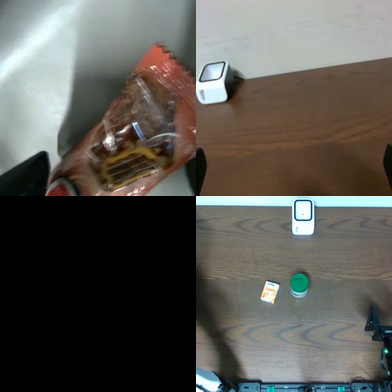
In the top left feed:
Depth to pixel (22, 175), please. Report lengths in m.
0.074 m

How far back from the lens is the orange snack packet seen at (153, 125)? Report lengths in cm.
8.0 cm

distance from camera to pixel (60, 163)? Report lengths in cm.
10.4 cm

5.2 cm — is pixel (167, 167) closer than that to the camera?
nope

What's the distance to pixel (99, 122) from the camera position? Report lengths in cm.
9.4 cm

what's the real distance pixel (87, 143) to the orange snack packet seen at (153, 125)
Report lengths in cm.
3.4 cm

